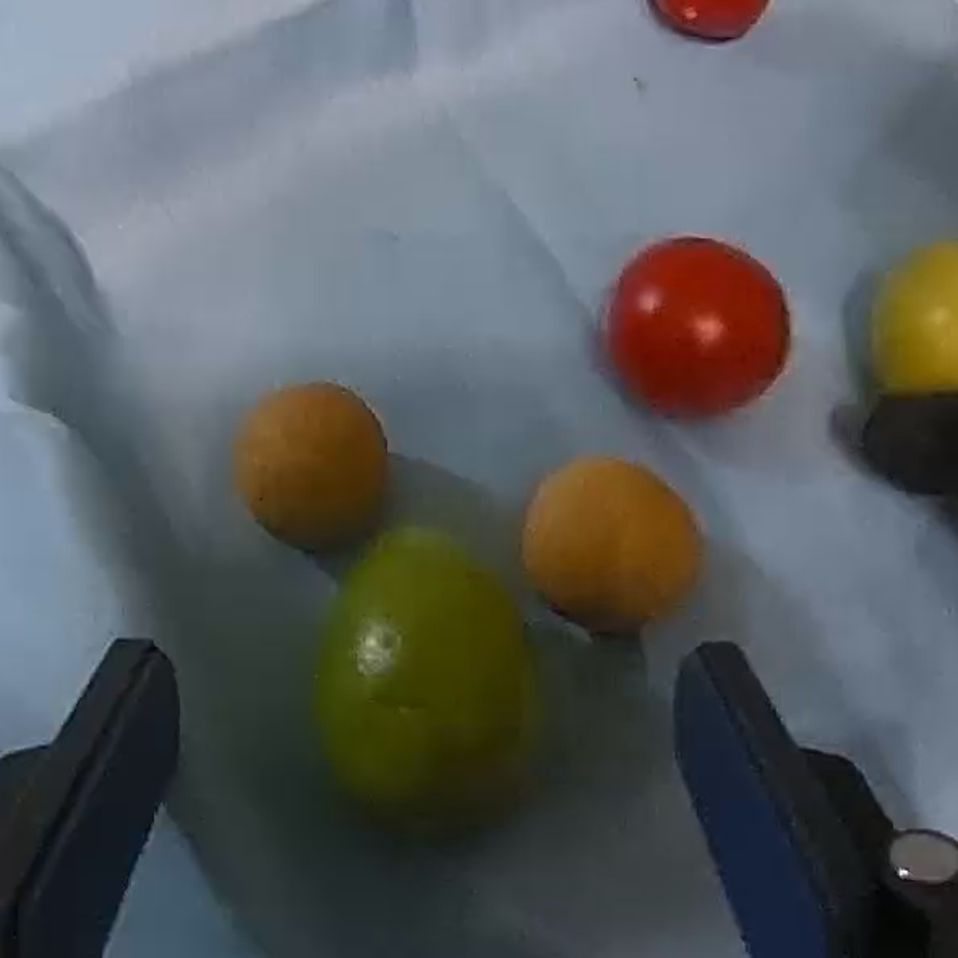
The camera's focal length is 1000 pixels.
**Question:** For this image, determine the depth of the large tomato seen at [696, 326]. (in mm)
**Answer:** 157 millimeters

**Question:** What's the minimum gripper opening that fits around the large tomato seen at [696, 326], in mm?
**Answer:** 32 millimeters

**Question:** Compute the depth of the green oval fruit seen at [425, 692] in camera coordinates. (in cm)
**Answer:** 12.4 centimeters

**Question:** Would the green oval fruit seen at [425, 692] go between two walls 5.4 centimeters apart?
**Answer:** Yes

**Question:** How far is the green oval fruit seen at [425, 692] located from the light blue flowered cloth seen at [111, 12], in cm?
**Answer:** 16.3 centimeters

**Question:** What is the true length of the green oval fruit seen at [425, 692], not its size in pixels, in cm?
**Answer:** 4.1 centimeters

